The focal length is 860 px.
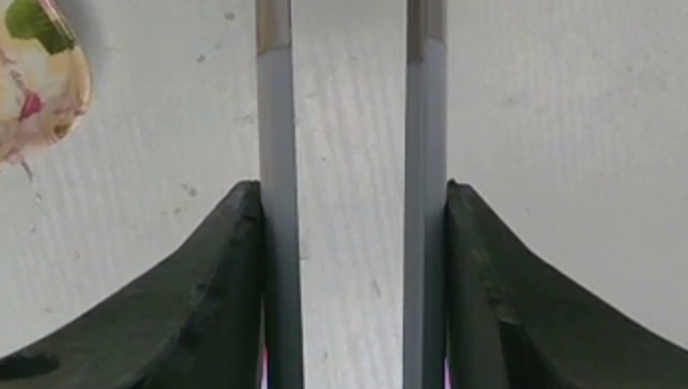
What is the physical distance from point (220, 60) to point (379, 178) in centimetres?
6.5

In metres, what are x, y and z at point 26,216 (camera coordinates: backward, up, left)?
(-0.295, -0.007, 0.107)

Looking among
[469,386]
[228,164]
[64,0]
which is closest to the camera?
[469,386]

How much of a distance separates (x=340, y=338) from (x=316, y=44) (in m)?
0.112

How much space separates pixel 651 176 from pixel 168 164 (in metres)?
0.160

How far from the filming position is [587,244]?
300 mm

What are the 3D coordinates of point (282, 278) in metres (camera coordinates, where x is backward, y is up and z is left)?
(-0.132, -0.012, 0.009)

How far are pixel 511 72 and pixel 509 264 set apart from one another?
0.173m

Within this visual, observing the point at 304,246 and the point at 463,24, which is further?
the point at 304,246

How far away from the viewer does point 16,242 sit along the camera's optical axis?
30.0 centimetres

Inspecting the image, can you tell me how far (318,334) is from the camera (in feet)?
1.045

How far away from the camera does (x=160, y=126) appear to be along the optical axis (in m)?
0.278

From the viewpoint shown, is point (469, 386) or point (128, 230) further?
point (128, 230)

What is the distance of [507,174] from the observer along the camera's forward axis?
28.7 centimetres

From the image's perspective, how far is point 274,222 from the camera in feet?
0.428

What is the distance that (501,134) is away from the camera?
27.9 cm

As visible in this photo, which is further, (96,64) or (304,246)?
(304,246)

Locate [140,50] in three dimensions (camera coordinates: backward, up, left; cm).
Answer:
(-26.6, 4.5, 6.3)

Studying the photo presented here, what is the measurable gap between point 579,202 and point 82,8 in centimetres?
17.3

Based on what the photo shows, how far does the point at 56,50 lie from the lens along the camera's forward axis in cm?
26.3

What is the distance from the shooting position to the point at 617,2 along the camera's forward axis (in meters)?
0.257

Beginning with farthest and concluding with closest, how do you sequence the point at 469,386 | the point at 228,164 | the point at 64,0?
the point at 228,164, the point at 64,0, the point at 469,386
